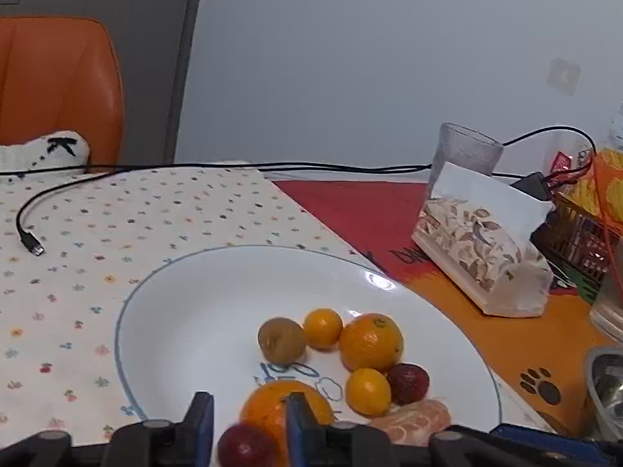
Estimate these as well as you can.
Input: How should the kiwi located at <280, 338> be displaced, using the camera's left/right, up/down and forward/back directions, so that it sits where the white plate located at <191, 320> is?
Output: left 51 mm, then up 9 mm, then forward 8 mm
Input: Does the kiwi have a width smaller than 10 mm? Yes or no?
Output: no
